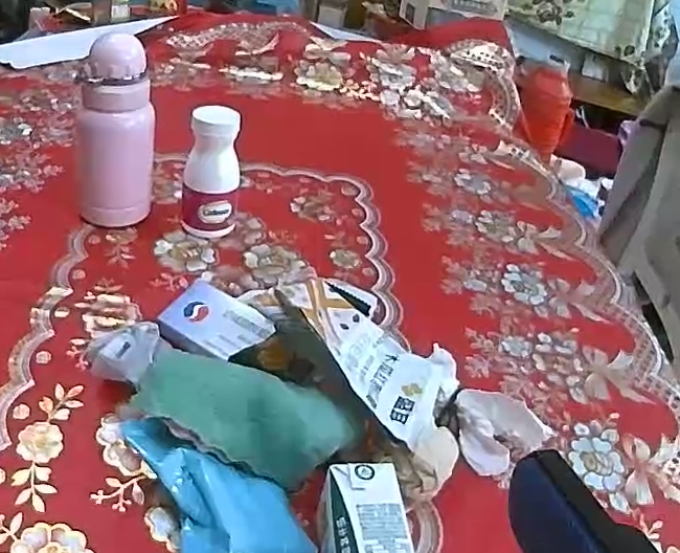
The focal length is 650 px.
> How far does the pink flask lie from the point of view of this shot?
~498 millimeters
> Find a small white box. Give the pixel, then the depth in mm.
column 210, row 322, 435 millimeters
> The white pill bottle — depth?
~527 millimeters
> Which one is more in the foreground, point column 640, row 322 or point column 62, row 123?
point column 640, row 322
